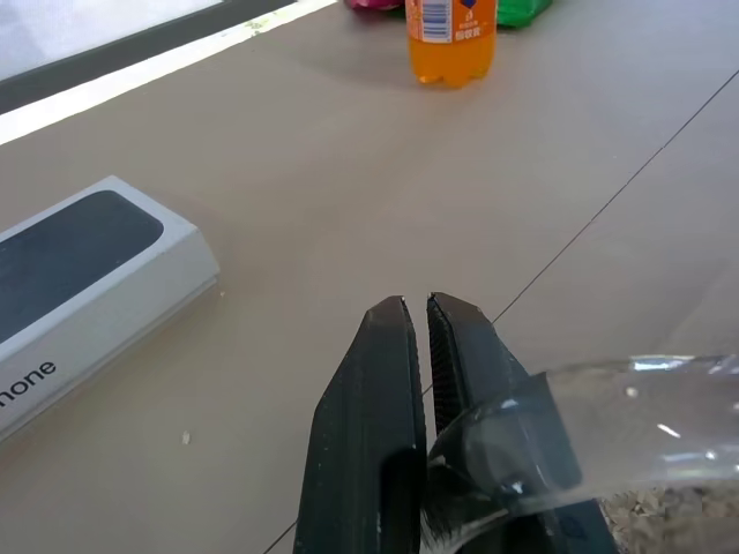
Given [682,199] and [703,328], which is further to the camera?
[682,199]

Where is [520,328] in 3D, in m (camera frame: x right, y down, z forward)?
(0.057, 0.018, 0.171)

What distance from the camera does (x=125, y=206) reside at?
21.5cm

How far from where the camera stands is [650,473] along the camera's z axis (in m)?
0.063

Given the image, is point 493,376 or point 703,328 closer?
point 493,376

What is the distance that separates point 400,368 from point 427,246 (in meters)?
0.143

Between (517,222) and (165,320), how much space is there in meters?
0.165

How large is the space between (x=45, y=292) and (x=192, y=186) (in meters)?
0.116

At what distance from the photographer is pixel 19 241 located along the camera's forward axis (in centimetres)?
20.6

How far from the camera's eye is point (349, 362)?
0.073 meters

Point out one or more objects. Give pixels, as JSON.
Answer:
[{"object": "glass mug", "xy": [599, 433]}]

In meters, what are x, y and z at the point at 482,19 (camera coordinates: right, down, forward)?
(0.073, -0.168, 0.288)

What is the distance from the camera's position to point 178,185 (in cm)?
27.4

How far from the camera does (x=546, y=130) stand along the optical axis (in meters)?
0.264

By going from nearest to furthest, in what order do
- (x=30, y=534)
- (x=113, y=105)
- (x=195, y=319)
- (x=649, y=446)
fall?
(x=649, y=446)
(x=30, y=534)
(x=195, y=319)
(x=113, y=105)

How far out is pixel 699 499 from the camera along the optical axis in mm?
112

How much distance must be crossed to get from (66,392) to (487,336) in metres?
0.167

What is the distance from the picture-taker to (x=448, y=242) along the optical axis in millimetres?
209
